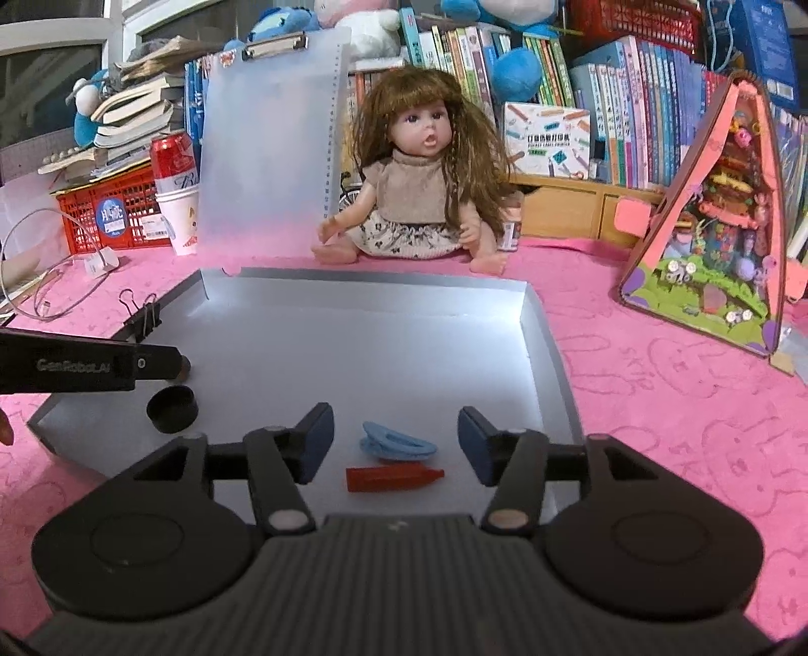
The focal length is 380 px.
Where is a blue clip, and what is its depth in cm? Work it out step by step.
Position in the image: (383, 442)
Edge pixels: (365, 436), (426, 458)
Size in the image = sqrt((426 - 365)^2 + (458 - 436)^2) = 65 px
Physical size: about 3.3 cm
Depth = focal length * physical size / size in the image = 380 * 3.3 / 65 = 19.3 cm
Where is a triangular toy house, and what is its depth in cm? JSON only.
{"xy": [711, 269], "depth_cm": 25.8}
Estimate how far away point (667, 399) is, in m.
0.209
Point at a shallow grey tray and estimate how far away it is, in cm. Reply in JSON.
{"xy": [397, 351], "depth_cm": 26.1}
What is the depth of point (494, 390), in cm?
22.7
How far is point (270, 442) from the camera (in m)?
0.083
